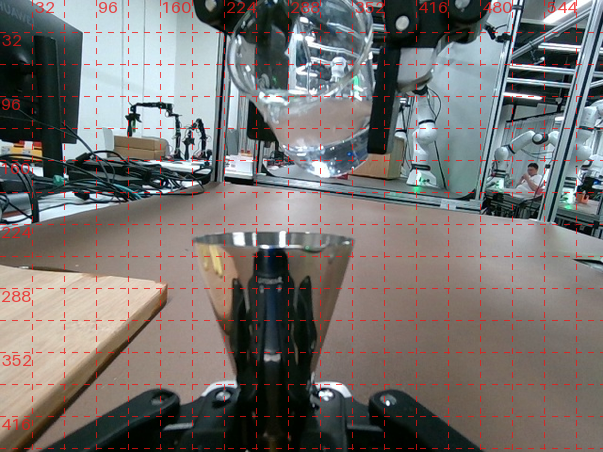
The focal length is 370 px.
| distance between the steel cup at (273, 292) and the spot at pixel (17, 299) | 27.3 cm. |
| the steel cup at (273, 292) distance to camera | 9.3 cm. |
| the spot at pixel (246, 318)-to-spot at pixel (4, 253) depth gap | 30.9 cm. |
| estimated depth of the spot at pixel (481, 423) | 22.0 cm. |
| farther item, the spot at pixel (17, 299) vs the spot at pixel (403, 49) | The spot at pixel (17, 299). |
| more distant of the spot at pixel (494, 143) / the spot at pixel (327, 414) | The spot at pixel (494, 143). |
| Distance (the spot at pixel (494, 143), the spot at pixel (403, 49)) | 190.1 cm. |
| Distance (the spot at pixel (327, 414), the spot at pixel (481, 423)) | 16.6 cm. |
